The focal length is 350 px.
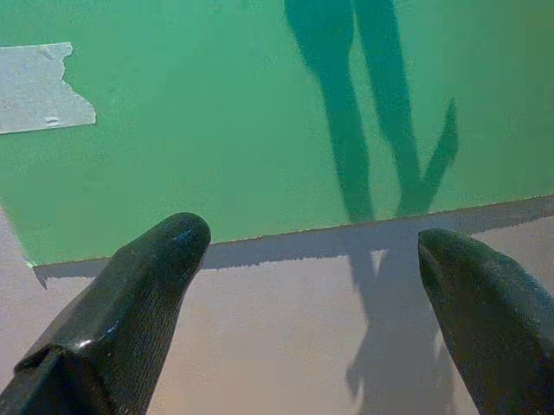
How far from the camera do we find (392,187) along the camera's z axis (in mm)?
278

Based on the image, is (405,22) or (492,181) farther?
(492,181)

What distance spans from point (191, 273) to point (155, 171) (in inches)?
5.85

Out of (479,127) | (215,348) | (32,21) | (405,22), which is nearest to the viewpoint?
(32,21)

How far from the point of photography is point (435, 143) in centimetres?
26.9

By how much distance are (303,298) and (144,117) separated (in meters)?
0.204

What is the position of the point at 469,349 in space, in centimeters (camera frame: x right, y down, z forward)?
(4.2, 3.2, 7.8)

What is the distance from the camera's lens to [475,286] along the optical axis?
7.5 centimetres

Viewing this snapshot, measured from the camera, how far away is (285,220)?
26.8 cm

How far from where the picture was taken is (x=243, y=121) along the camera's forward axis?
0.224 meters

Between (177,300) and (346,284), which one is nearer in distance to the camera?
(177,300)

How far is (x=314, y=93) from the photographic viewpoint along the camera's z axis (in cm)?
22.9

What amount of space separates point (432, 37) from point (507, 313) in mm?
223

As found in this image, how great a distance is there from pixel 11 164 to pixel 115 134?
6.0cm

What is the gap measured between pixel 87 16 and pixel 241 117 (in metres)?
0.095

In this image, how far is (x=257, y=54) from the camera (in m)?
0.209

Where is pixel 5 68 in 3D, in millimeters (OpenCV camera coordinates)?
(-141, -71, 179)

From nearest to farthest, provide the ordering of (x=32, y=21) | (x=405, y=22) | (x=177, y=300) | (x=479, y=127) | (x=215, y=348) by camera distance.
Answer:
(x=177, y=300), (x=32, y=21), (x=405, y=22), (x=479, y=127), (x=215, y=348)

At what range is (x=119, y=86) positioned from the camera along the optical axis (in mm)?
196

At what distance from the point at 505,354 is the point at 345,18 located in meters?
0.203

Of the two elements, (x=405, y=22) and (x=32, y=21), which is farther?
(x=405, y=22)

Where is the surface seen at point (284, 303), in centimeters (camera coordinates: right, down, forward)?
(0.3, 8.6, 31.6)

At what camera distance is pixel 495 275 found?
0.070 m
